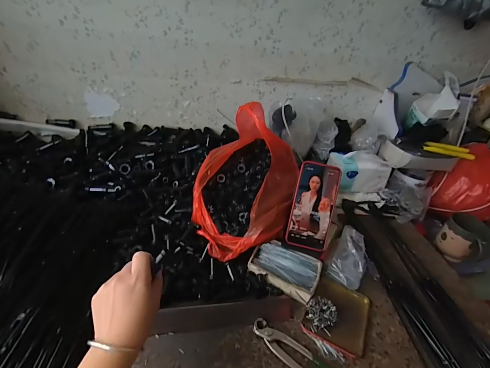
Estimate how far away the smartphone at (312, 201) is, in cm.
53.4
